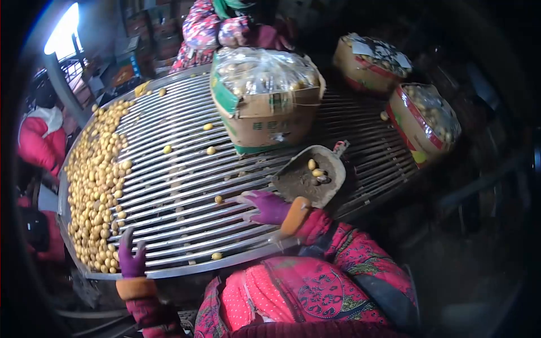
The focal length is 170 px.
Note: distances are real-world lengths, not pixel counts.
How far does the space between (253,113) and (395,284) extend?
485 mm

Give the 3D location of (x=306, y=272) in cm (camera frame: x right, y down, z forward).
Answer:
(4.3, 15.8, 23.5)

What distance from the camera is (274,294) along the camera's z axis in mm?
226

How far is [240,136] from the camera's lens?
525mm

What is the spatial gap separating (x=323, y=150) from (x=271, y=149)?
0.638ft

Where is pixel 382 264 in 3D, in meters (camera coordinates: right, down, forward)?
(0.167, 0.150, 0.215)

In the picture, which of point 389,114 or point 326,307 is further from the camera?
point 389,114

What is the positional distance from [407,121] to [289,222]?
2.547 feet

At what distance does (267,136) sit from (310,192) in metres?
0.24

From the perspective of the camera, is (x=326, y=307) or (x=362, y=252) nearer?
(x=326, y=307)

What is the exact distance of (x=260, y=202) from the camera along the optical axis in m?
0.42

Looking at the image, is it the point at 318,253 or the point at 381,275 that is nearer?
the point at 381,275

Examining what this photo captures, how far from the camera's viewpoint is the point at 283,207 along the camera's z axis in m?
0.41

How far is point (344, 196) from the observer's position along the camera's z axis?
0.67 m

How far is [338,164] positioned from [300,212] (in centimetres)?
29.6

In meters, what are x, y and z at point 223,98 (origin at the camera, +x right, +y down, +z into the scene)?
(-0.156, -0.205, 0.440)

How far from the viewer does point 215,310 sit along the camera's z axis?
0.22 meters

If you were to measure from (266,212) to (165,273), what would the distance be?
1.267 ft

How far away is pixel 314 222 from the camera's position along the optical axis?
0.38m

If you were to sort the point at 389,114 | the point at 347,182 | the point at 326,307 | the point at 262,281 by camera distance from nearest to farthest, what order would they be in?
the point at 326,307 → the point at 262,281 → the point at 347,182 → the point at 389,114

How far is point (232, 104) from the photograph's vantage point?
43.1cm

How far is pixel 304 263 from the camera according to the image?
26.9 centimetres

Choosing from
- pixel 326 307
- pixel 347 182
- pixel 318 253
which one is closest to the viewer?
pixel 326 307
